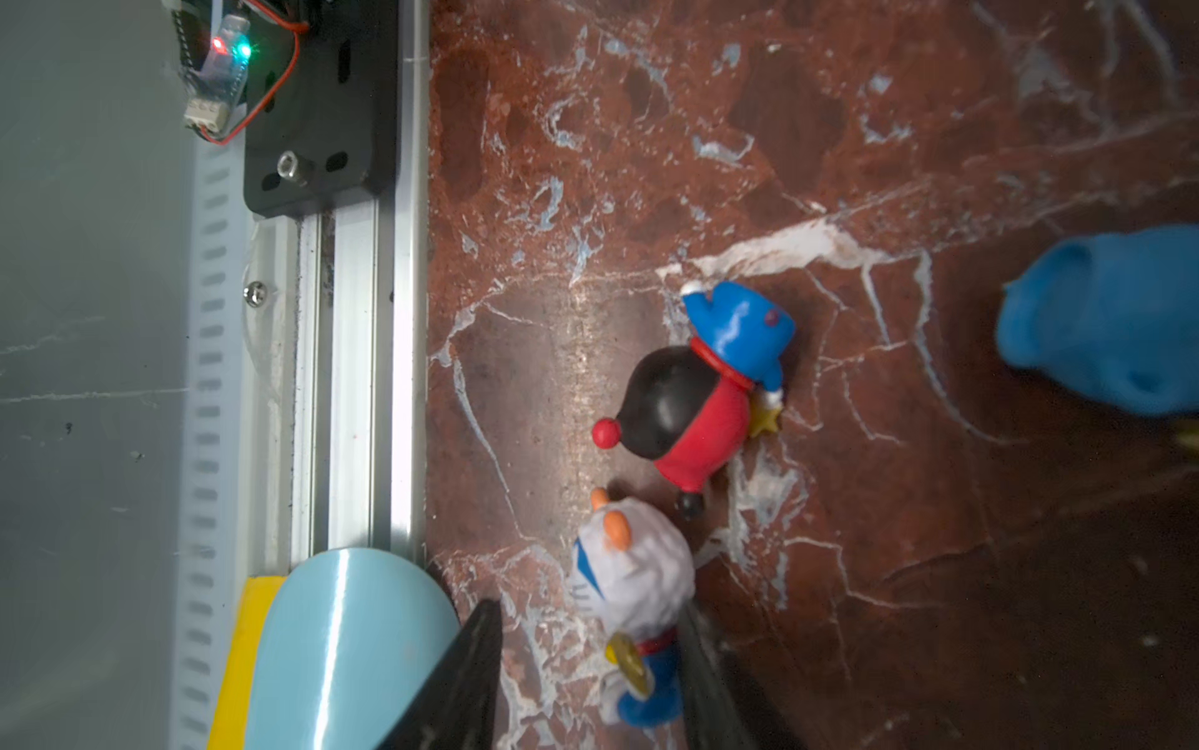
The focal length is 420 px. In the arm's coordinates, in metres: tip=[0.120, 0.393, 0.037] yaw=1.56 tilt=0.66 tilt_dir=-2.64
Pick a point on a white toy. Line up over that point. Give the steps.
White toy: at (632, 579)
Spot straight below the gripper: (584, 613)
Gap right in the image: about 0.012 m
Gap up in the image: about 0.008 m
Image right, in the arm's axes = (cos(yaw), sin(yaw)) = (cos(1.56), sin(1.56)) = (0.011, 1.000)
Image up, in the arm's axes = (-sin(yaw), cos(yaw)) = (-1.000, 0.011)
Move = gap right * image right + gap up * image up = 0.012 * (0.011, 1.000) + 0.008 * (-1.000, 0.011) = (-0.008, 0.012) m
New position = tip + move = (0.120, 0.393) + (-0.008, 0.012) = (0.112, 0.405) m
Distance to move = sqrt((-0.008)^2 + 0.012^2) = 0.014 m
Already lined up (within 0.02 m)? 0.014 < 0.02, so yes
